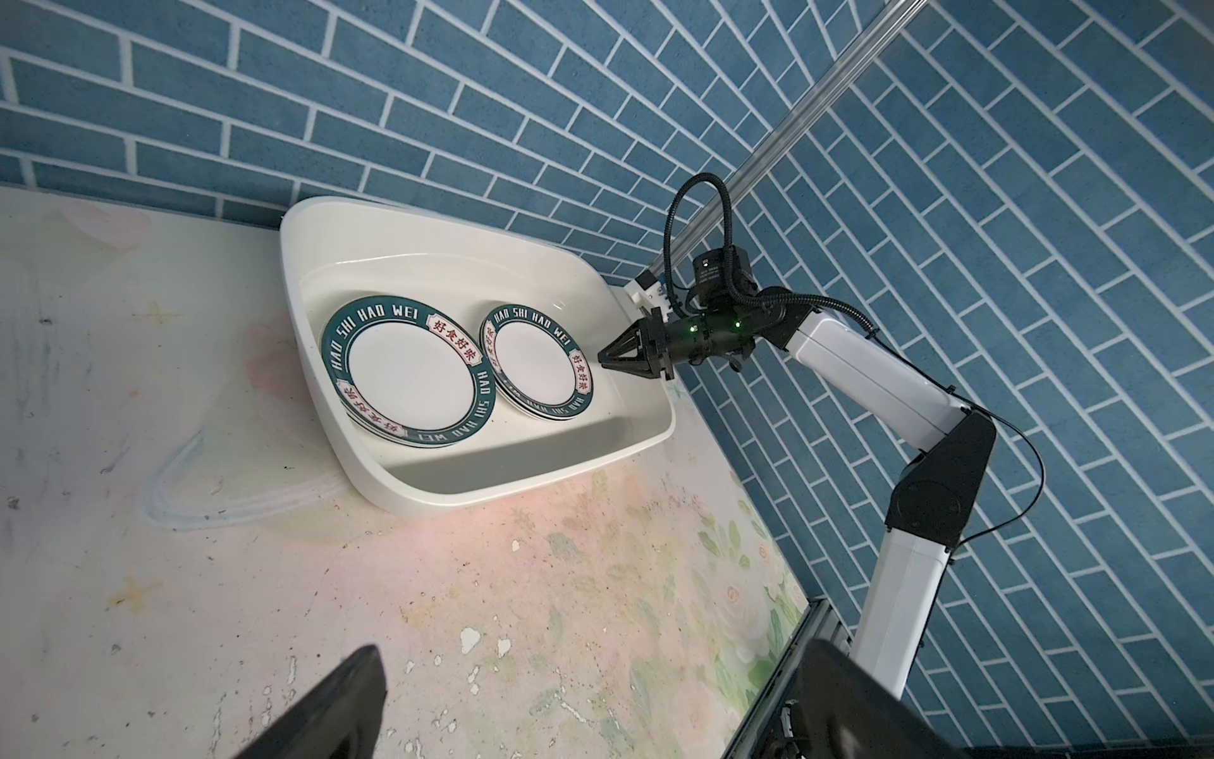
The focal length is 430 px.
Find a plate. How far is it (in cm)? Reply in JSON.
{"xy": [411, 375], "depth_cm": 45.4}
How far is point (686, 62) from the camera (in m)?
0.56
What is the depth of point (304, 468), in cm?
36.8
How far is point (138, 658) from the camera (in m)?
0.26
